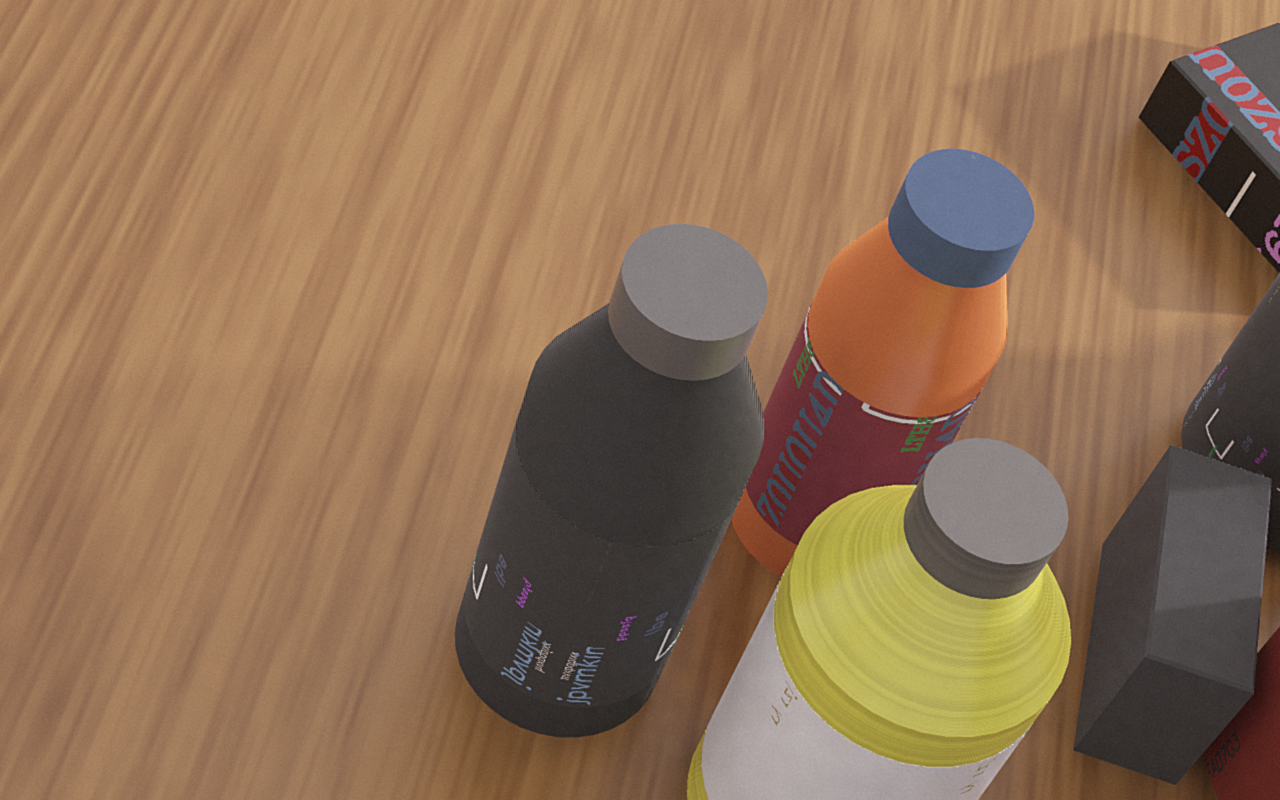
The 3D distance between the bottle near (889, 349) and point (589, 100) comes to 19.1 cm.
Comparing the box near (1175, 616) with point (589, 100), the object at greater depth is point (589, 100).
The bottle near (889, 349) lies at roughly 52.9 cm from the camera.
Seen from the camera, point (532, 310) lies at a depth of 63.4 cm.
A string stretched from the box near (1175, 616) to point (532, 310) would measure 19.1 cm.
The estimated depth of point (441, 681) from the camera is 55.9 cm.
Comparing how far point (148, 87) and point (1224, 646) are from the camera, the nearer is point (1224, 646).
